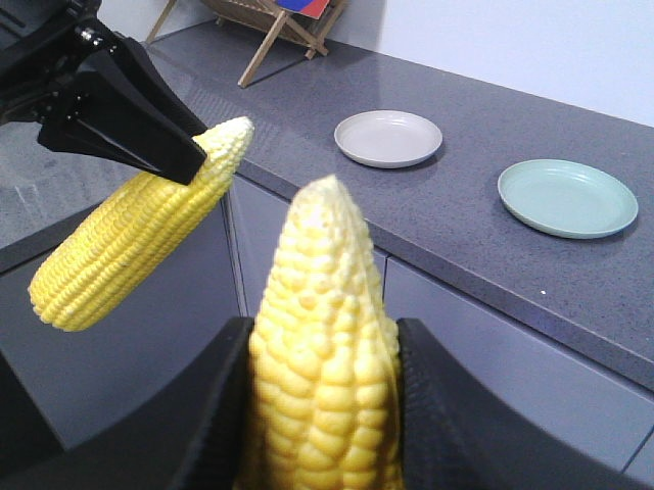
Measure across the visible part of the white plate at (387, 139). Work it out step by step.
Real size ≈ 20.2 cm
Opposite edges: (335, 139), (441, 139)
Size in the image = 441 − 335 = 106 px
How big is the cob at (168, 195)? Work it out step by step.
Real size ≈ 17.8 cm
Opposite edges: (43, 321), (247, 117)
Size in the image = √((247 − 43)² + (321 − 117)²) = 288 px
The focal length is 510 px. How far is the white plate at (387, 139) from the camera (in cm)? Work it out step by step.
Distance = focal length × real size ÷ size in the image = 510 × 20.2 ÷ 106 = 97.2 cm
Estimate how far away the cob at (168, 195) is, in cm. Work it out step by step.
Distance = focal length × real size ÷ size in the image = 510 × 17.8 ÷ 288 = 31.5 cm
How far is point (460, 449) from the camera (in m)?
0.069
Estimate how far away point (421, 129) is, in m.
1.011
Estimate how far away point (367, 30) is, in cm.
138.2
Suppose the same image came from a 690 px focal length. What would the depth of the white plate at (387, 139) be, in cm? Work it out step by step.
Distance = focal length × real size ÷ size in the image = 690 × 20.2 ÷ 106 = 131.5 cm
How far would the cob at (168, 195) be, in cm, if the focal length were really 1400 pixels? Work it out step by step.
Distance = focal length × real size ÷ size in the image = 1400 × 17.8 ÷ 288 = 86.5 cm
